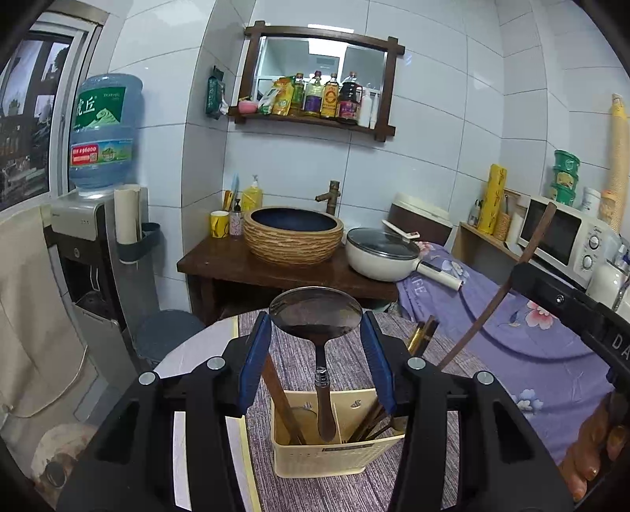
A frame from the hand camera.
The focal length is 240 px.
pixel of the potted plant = not in frame
the spot at pixel <429, 94> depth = 94 centimetres
further back: the spot at pixel <308, 60> or the spot at pixel <115, 212> = the spot at pixel <308, 60>
